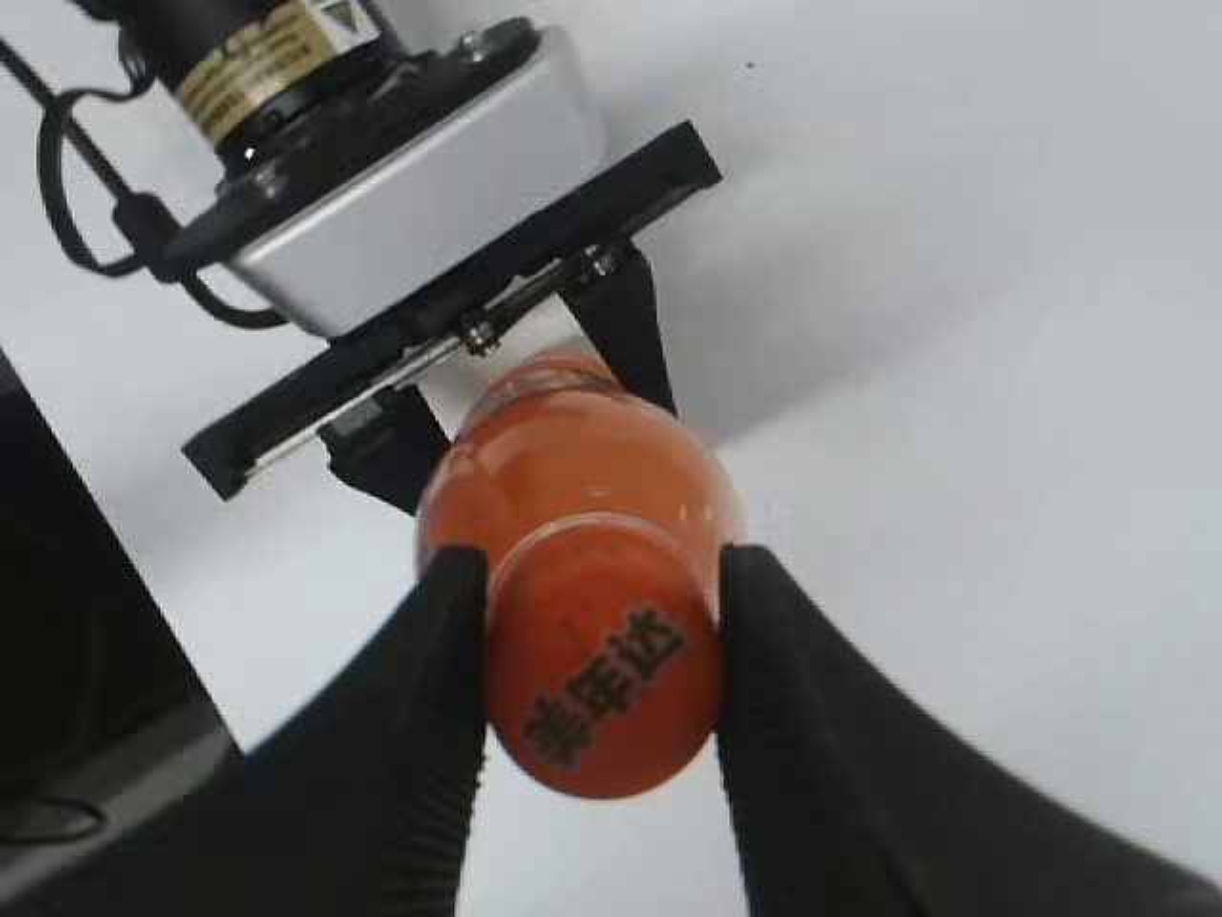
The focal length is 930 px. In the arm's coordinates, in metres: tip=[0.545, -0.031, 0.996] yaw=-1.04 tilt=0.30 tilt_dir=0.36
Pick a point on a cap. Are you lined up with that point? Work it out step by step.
Cap: at (604, 679)
Going straight down, the gripper lands at: (606, 619)
Offset right in the picture ≈ -0.001 m
Offset up in the picture ≈ -0.002 m
Picture right, in the arm's axes = (cos(yaw), sin(yaw)) = (cos(-1.04), sin(-1.04)) = (0.506, -0.862)
Picture up, in the arm's axes = (-sin(yaw), cos(yaw)) = (0.862, 0.506)
Move = offset right * picture right + offset up * picture up = -0.001 * (0.506, -0.862) + (-0.002) * (0.862, 0.506) = (-0.002, 0.000) m
New position = tip + move = (0.545, -0.031) + (-0.002, 0.000) = (0.543, -0.031) m
Length of the move = sqrt((-0.002)^2 + 0.000^2) = 0.002 m
Lined up (within 0.02 m)? 0.002 < 0.02, so yes
